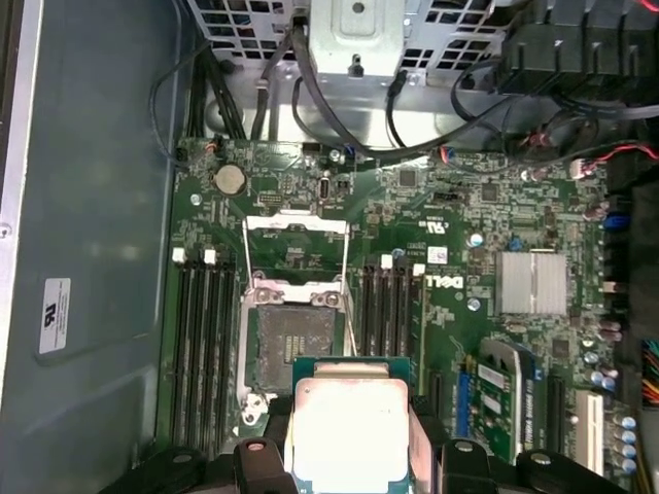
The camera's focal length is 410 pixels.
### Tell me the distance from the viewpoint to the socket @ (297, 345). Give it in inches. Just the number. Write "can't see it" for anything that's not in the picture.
10.7

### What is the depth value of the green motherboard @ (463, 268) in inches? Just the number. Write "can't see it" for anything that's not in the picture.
11.1

